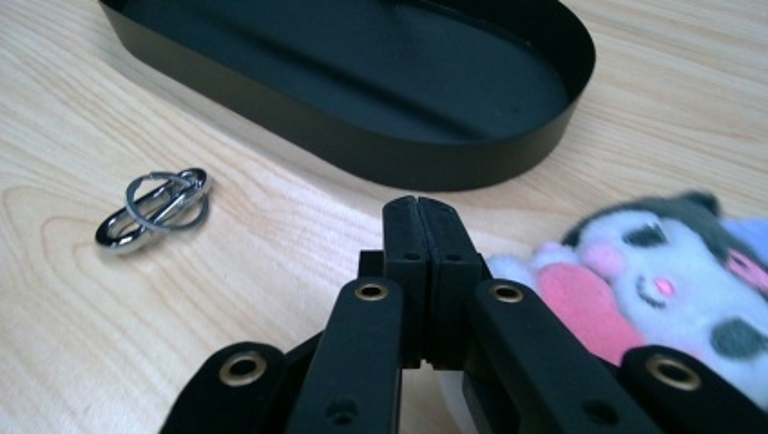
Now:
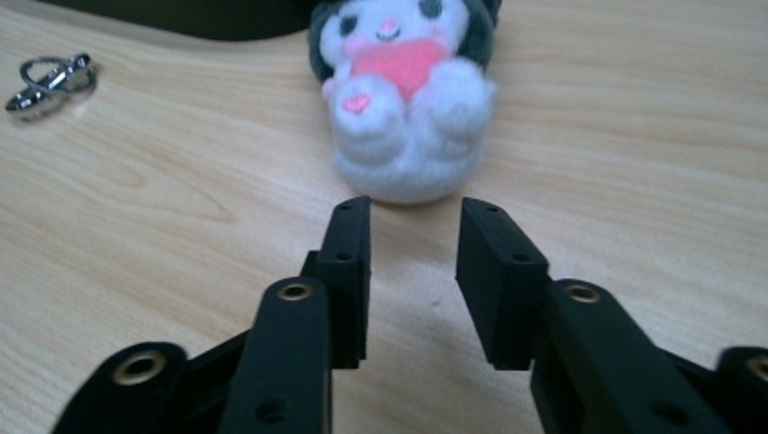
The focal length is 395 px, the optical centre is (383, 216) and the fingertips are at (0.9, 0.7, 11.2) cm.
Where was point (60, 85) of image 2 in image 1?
[169, 219]
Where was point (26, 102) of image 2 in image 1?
[127, 238]
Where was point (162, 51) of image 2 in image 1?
[293, 178]
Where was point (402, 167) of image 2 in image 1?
out of view
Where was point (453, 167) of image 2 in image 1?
out of view
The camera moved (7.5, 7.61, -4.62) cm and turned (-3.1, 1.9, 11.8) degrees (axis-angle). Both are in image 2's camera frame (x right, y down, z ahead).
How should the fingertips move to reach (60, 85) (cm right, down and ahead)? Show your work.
Match in image 1: (169, 219)
Lens distortion: small
Corrected for the turn = (169, 219) rotated by (3.1, -1.9, -11.8) degrees = (155, 243)
Shift in y = 243 - 85 = 158 px
Pixels from centre = 243 - 216 = 27 px
Depth = (focal length * move down - pixels from centre * move ahead) / shift = (395 * 7.61 - 27 * (-4.62)) / 158 = (3005.95 - (-124.74)) / 158 = 3130.69 / 158 = 19.8 cm
Right of the camera: about -16.3 cm
Down from the camera: about -6.7 cm
From the fingertips = (right, down, depth) - fingertips = (-16.3, -6.7, 19.8) - (0.9, 0.7, 11.2) = (-17.2, -7.4, 8.6) cm
Would the fingertips close on that exact spot? no
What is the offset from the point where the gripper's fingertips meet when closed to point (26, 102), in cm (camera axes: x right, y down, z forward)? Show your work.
Match in image 1: (127, 238)
Lens distortion: small
Corrected for the turn = (127, 238) rotated by (3.1, -1.9, -11.8) degrees = (117, 271)
Shift in y = 271 - 102 = 169 px
Pixels from centre = 271 - 216 = 55 px
Depth = (focal length * move down - pixels from centre * move ahead) / shift = (395 * 7.61 - 55 * (-4.62)) / 169 = (3005.95 - (-254.1)) / 169 = 3260.05 / 169 = 19.3 cm
Right of the camera: about -17.6 cm
Down from the camera: about -5.7 cm
From the fingertips = (right, down, depth) - fingertips = (-17.6, -5.7, 19.3) - (0.9, 0.7, 11.2) = (-18.5, -6.4, 8.1) cm
Would the fingertips close on that exact spot? no
